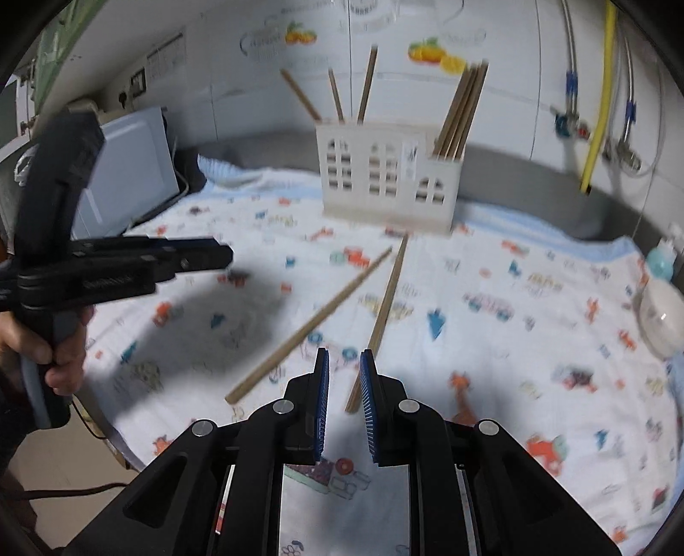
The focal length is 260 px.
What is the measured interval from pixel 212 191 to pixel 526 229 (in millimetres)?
639

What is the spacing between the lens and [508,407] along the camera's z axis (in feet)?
0.509

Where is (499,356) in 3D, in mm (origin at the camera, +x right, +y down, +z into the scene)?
(134, 56, 190)

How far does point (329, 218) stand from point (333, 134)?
12.6cm

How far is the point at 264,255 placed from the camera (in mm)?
311

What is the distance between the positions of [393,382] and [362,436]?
7.9cm

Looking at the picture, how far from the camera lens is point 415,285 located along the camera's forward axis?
261 mm

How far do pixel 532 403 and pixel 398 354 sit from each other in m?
0.122

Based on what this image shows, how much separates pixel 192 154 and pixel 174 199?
4.93 inches

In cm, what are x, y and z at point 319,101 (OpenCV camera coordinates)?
(-4.0, -34.9, 39.3)

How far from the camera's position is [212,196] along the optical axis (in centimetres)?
49.7

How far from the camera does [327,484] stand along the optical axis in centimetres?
12.9

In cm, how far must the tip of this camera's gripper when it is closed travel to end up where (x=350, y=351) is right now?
7.8

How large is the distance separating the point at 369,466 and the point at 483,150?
45.2 centimetres

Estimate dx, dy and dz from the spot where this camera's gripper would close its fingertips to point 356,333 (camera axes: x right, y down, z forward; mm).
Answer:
(12, -1, 90)

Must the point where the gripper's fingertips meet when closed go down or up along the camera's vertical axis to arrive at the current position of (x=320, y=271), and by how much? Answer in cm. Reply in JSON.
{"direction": "up", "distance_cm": 5.7}

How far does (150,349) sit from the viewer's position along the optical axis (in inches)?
8.07

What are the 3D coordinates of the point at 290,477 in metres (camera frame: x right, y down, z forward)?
(-0.031, 0.117, 0.132)

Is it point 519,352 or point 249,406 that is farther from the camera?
point 519,352

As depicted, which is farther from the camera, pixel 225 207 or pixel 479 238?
pixel 225 207

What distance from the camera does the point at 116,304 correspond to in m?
0.253

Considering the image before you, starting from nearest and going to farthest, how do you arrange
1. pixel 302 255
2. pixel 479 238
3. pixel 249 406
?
1. pixel 249 406
2. pixel 302 255
3. pixel 479 238

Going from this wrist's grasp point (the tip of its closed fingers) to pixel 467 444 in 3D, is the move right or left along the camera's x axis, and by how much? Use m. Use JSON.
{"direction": "right", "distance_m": 0.037}

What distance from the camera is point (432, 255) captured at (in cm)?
30.1

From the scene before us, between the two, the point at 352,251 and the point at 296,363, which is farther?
the point at 352,251

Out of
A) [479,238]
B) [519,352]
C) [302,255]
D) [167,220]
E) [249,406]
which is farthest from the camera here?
[167,220]

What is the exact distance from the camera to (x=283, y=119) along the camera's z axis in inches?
17.09
